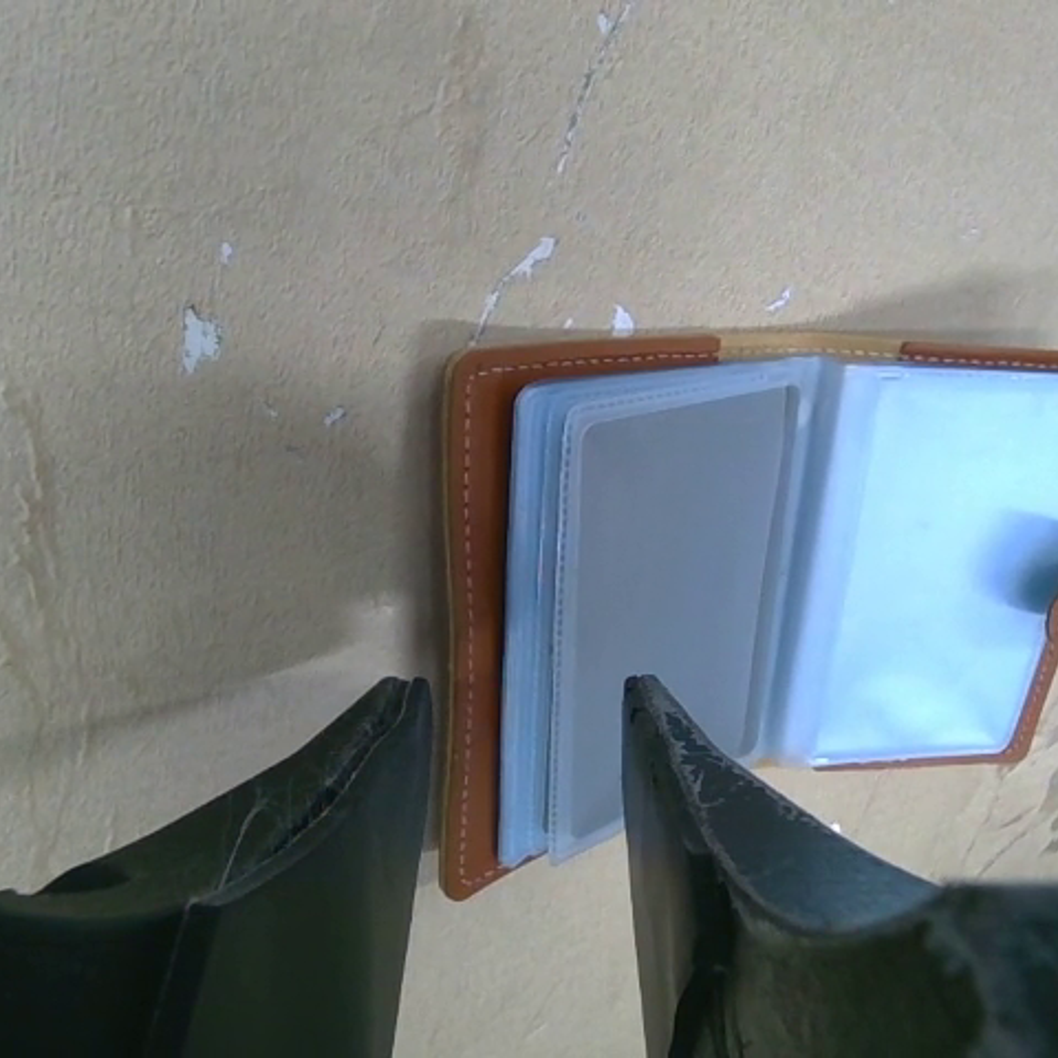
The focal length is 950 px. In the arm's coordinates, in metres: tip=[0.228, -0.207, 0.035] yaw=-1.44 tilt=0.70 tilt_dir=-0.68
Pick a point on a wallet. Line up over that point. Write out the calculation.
Wallet: pixel (776, 519)
Spot straight below the gripper: (472, 650)
Gap right in the image ≈ 0.067 m
Gap up in the image ≈ 0.011 m
Image right, in the arm's axes = (cos(yaw), sin(yaw)) = (cos(-1.44), sin(-1.44)) = (0.130, -0.991)
Image up, in the arm's axes = (-sin(yaw), cos(yaw)) = (0.991, 0.130)
Move = gap right × image right + gap up × image up = 0.067 × (0.130, -0.991) + 0.011 × (0.991, 0.130) = (0.020, -0.065) m
Target = tip + move = (0.228, -0.207) + (0.020, -0.065) = (0.248, -0.272) m
Length of the move = √(0.020² + (-0.065)²) = 0.068 m
Lined up before the move (within 0.02 m)? 0.068 ≥ 0.02, so no
